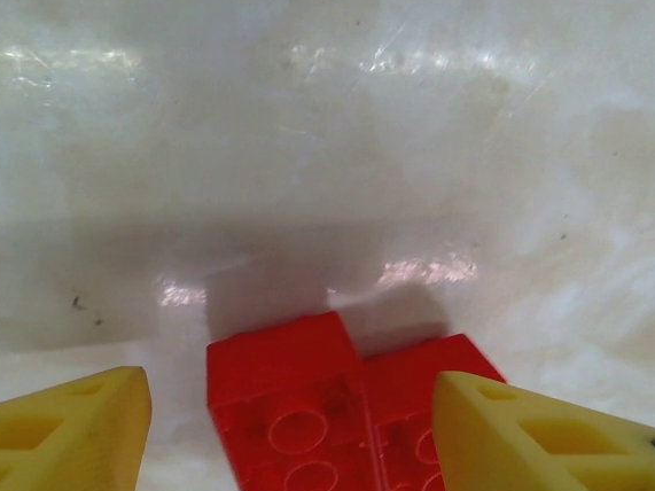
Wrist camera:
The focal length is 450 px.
Q: How far do the fingertips need to slide left or right to match up with the red block at 286,383 (metres)? Return JSON. Positive means right.
A: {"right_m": -0.001}
Q: Measure how far the red block at 286,383 sits above or below the gripper's centerline in the wrist view. Measure in metres. Return JSON. Positive means down.
A: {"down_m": -0.003}
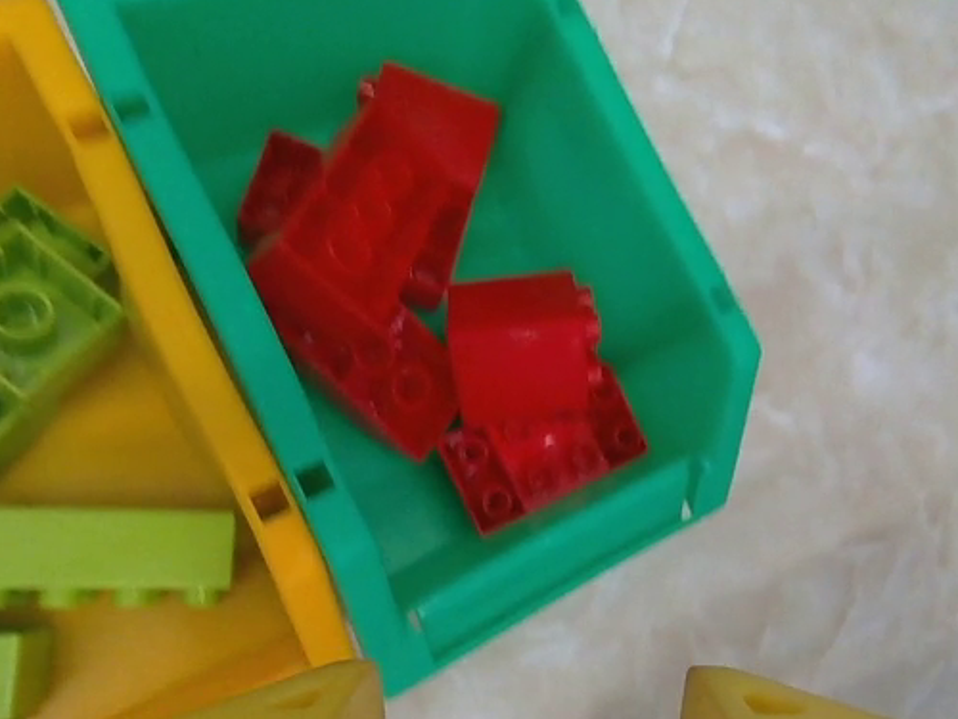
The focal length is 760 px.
Q: How far do the fingertips need to slide left or right to match up with the lime green brick at 6,553 (metres)? Return JSON. Positive means right.
A: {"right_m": -0.124}
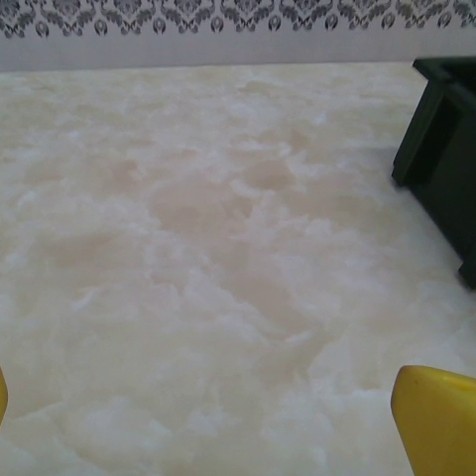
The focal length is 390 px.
Q: How far do the fingertips need to slide left or right to match up with the black bin at 457,154 (metres)? Return JSON. Positive means right.
A: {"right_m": 0.154}
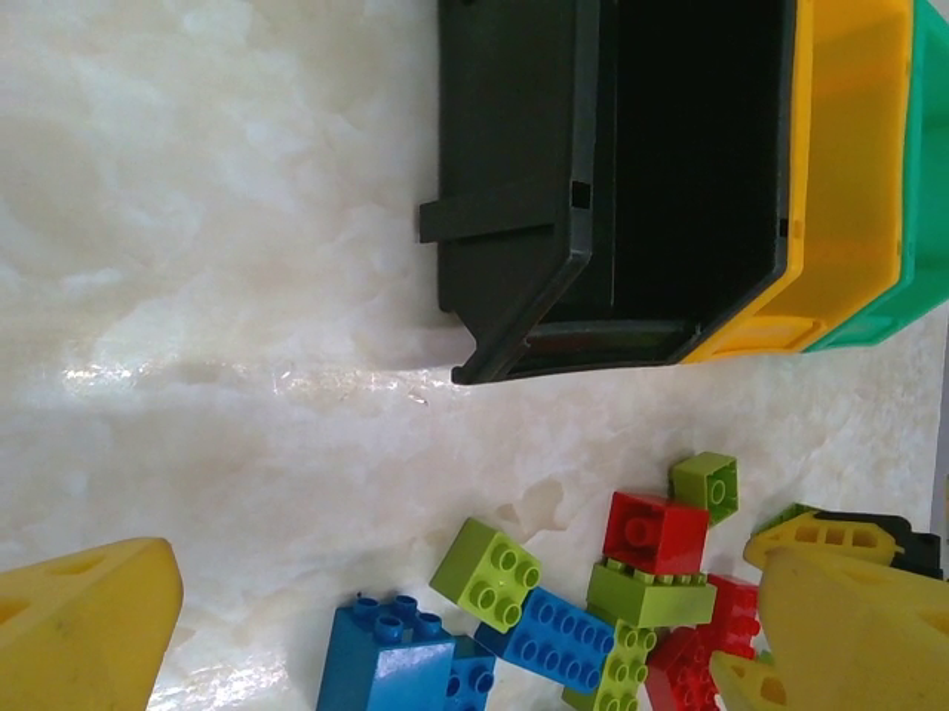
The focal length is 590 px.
Q: How far do the fingertips need to slide left or right to match up with the square lime-green brick at 485,573 (metres)? Return JSON. Use signs: + is right.
A: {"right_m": 0.006}
